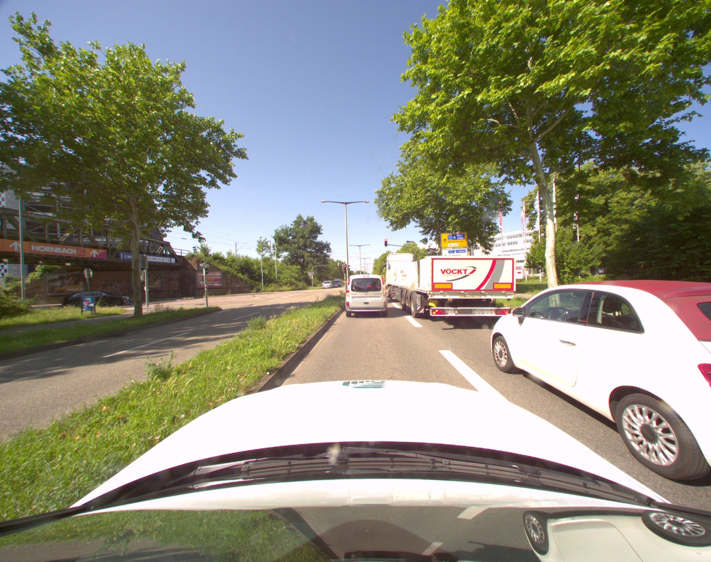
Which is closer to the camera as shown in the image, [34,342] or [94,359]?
[94,359]

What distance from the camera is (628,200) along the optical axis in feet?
70.3

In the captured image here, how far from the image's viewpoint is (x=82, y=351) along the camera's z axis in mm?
7261

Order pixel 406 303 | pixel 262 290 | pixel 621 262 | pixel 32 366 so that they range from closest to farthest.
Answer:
pixel 32 366, pixel 406 303, pixel 621 262, pixel 262 290

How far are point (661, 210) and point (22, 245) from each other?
1488 inches

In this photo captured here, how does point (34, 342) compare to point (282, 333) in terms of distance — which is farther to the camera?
point (34, 342)

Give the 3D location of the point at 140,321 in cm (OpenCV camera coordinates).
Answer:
(-978, 185, 1183)

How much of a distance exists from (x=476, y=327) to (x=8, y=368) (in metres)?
11.7

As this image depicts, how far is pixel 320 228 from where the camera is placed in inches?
3056

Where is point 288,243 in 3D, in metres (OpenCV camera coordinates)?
(-21.05, -10.38, 77.30)

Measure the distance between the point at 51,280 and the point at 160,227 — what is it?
109ft

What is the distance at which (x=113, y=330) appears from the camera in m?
10.0

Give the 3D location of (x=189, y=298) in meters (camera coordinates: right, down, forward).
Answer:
(-23.11, 2.52, 35.91)

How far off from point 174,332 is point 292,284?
47.9 metres

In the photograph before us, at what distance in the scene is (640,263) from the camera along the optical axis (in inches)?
501

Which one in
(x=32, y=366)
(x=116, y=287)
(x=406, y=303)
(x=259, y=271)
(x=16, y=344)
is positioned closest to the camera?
(x=32, y=366)

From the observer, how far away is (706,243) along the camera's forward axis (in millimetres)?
10312

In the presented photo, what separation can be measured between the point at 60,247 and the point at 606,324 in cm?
3974

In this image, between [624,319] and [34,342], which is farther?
[34,342]

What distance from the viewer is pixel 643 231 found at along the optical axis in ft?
41.8

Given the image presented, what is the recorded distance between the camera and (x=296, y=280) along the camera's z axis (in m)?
63.5

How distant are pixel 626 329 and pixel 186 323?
14.3 m

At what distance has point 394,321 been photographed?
34.2ft
